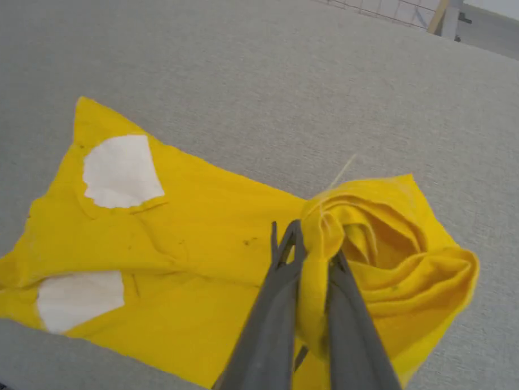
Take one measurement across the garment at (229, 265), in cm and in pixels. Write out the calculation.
True span ≈ 15.3 cm
Opposite edges: (202, 385), (250, 179)
Span in the image = √((250 - 202)² + (385 - 179)²) = 212 px
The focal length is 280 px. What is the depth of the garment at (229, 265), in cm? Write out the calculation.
Depth = focal length · true span / span in the image = 280 · 15.3 / 212 = 20.2 cm
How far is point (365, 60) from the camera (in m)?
0.30
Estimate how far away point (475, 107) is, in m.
0.28
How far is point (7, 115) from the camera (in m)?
0.26
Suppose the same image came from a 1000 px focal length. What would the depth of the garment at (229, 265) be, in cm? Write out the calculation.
Depth = focal length · true span / span in the image = 1000 · 15.3 / 212 = 72.2 cm
